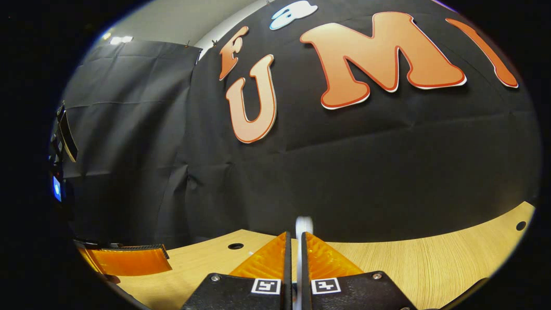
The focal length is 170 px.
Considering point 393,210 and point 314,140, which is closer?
point 393,210

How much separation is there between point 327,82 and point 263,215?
499 mm

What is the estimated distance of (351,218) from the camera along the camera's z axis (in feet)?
1.115

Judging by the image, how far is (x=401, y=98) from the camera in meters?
0.240

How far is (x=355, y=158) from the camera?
1.080 ft

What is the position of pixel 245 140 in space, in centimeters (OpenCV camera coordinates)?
(-10.8, -6.0, 58.7)

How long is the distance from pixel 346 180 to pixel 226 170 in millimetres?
510

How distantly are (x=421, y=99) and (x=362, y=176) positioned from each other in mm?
230

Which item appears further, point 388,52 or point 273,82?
point 273,82

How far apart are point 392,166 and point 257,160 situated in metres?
0.400

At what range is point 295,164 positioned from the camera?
440 millimetres

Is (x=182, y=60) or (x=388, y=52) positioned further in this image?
(x=182, y=60)

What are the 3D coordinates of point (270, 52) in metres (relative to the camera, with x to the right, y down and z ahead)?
(-0.029, -0.401, 0.474)

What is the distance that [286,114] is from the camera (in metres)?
0.443

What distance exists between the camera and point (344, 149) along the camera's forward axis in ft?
1.126

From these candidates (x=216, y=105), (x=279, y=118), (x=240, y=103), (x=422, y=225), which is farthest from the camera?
(x=216, y=105)

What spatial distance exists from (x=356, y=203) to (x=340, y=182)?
0.224 ft

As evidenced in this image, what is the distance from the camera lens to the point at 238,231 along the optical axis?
592mm

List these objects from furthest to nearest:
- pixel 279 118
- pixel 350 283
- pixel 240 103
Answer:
pixel 240 103 > pixel 279 118 > pixel 350 283

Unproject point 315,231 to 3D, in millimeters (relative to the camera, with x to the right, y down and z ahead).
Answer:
(107, 241, 406)

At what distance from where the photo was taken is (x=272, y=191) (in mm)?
503

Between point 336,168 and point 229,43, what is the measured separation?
35.42 inches

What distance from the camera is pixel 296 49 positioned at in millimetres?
397
